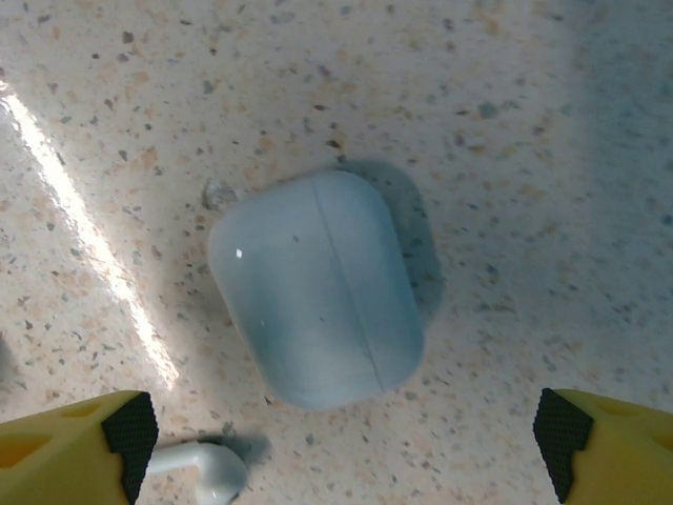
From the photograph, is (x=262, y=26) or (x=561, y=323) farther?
(x=561, y=323)

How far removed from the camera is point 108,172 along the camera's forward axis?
0.101 meters

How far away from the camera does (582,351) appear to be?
128 millimetres

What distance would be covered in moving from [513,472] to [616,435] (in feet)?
0.294

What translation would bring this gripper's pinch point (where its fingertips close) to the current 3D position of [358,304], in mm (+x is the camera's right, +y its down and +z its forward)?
(3, -24, 3)

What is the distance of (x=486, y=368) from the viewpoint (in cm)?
12.7

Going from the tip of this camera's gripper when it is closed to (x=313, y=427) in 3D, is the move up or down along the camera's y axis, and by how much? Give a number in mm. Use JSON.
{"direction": "down", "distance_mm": 20}

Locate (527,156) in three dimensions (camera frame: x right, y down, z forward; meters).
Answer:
(0.049, -0.026, 0.107)

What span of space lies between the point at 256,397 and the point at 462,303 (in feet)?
0.223

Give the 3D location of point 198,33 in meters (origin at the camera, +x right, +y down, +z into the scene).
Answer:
(-0.032, -0.051, 0.093)

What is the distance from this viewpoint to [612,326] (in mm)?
125

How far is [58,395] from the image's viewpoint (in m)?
0.120

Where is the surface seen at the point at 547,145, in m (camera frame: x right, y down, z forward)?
(0.054, -0.029, 0.106)

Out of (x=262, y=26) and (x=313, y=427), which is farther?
(x=313, y=427)

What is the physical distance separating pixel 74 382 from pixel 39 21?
94 millimetres

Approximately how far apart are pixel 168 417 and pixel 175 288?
43mm

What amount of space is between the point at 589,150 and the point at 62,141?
0.436 ft

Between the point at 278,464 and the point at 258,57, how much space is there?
0.396 ft

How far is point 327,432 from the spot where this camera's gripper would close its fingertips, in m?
0.044

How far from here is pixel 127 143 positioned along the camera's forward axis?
0.326 feet

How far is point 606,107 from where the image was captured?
4.09 inches

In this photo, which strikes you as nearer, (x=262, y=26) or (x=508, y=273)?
(x=262, y=26)

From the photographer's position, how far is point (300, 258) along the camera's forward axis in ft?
0.301

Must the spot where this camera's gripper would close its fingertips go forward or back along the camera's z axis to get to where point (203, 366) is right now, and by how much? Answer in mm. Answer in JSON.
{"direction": "forward", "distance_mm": 28}

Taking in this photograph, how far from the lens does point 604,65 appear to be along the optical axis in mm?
101
